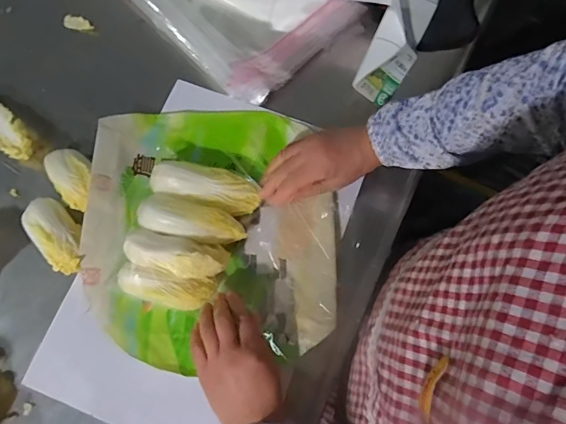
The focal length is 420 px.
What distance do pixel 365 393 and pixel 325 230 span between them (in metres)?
0.180

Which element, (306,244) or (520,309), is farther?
(306,244)

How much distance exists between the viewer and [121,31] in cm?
61.6

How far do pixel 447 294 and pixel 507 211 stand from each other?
0.062 meters

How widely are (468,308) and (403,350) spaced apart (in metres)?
0.062

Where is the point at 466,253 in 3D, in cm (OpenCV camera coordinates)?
(11.3, 2.6, 25.6)

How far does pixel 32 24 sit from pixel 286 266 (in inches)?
20.31

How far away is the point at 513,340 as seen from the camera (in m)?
0.195

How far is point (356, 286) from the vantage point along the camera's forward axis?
0.521 meters

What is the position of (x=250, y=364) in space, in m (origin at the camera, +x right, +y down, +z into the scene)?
(-0.032, 0.145, 0.399)

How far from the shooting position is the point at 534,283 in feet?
0.654

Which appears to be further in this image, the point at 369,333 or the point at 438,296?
the point at 369,333

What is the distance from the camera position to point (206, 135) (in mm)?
567

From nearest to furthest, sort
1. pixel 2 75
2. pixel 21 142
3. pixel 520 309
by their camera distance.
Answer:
pixel 520 309 → pixel 21 142 → pixel 2 75

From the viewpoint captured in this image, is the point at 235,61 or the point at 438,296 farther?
the point at 235,61

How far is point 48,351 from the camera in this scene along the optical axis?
49.1cm

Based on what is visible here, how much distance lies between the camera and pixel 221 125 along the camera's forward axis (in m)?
0.569

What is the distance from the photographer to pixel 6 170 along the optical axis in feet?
1.825

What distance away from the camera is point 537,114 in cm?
36.3

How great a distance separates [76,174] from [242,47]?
0.266m

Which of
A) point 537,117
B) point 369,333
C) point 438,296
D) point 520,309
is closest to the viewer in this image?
point 520,309

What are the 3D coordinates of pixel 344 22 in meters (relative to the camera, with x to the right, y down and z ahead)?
(0.084, -0.258, 0.569)

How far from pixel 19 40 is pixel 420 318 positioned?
0.661 meters
